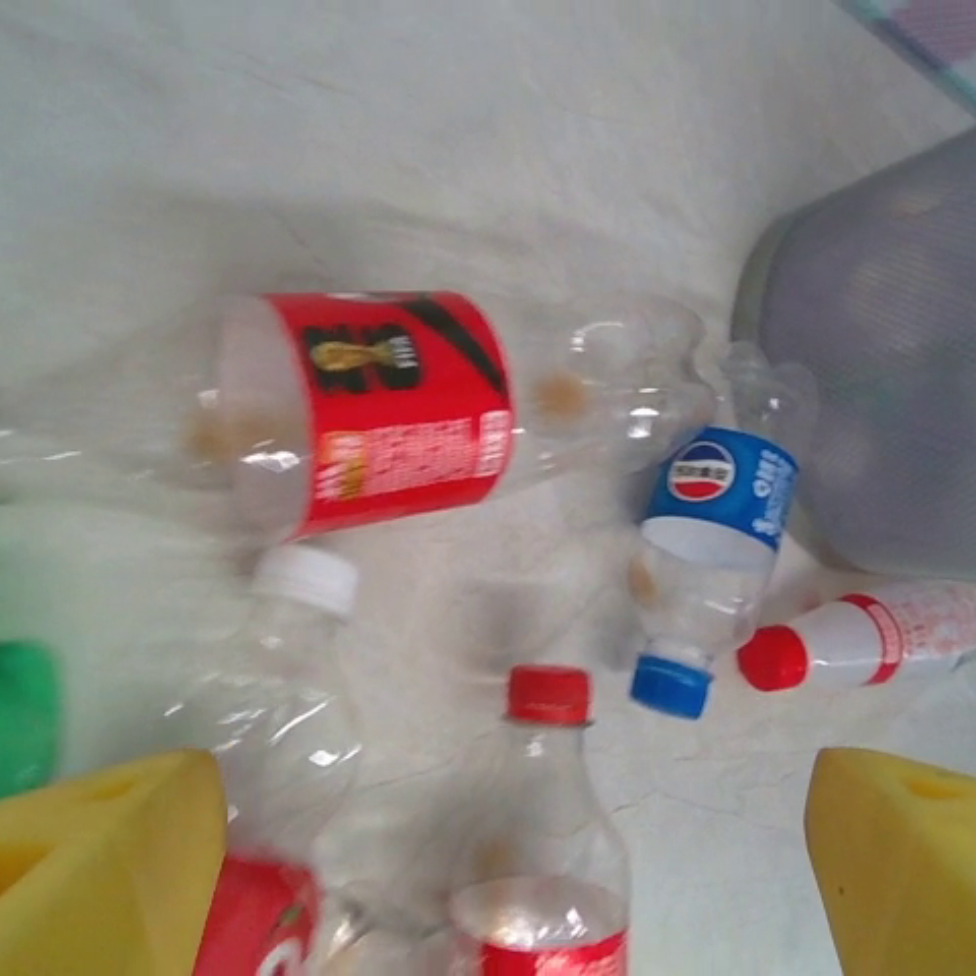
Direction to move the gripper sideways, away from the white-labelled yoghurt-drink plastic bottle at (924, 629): left.
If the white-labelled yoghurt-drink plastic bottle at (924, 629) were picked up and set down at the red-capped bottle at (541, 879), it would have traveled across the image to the left.
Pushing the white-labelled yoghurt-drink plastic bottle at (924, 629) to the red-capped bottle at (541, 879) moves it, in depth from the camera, closer
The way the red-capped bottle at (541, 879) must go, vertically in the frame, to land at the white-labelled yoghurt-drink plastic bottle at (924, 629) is up.
